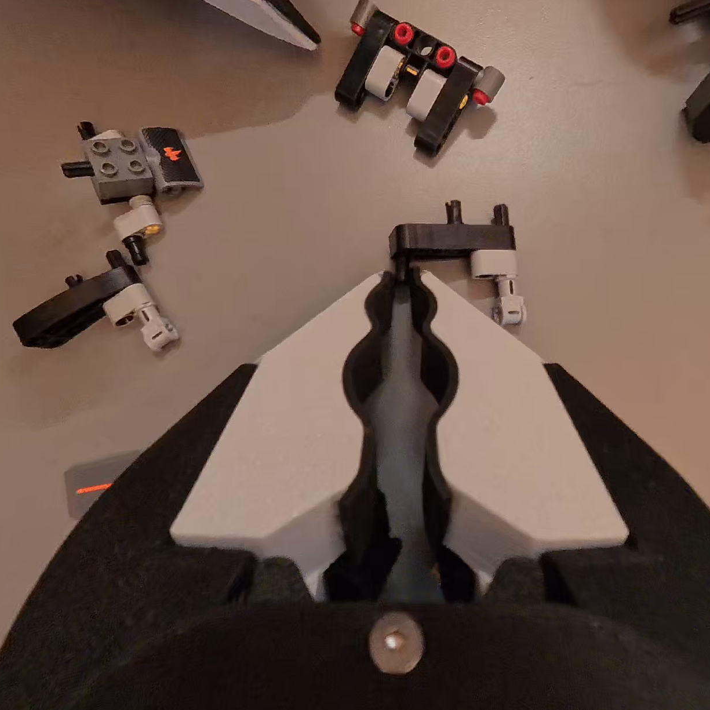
How far away from the viewer does the point at (x=161, y=538) sit (cm)?
7

Has the point at (x=108, y=60) got more than 10 cm of space between it and the camera?
yes

What's the distance to the point at (x=164, y=86) from the camera position (cm)?
17

The point at (x=124, y=271) or the point at (x=664, y=681), which one's closer?
point at (x=664, y=681)

What distance is the point at (x=703, y=50) from the camera at (cm)?
14

Depth of the point at (x=595, y=106) from the viewer (cm)?
14

What is the true 3D distance from the point at (x=164, y=86) to the point at (x=595, y=106) (cm)?
16

